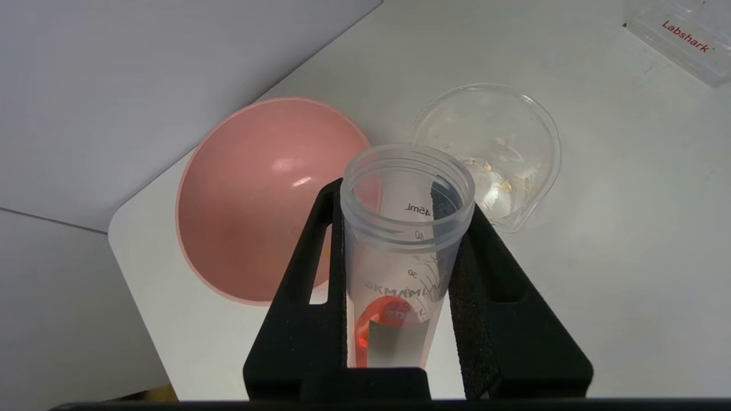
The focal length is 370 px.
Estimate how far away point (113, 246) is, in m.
0.361
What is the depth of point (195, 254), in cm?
26.0
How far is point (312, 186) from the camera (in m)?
0.325
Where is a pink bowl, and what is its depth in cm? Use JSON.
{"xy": [280, 149], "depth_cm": 31.4}
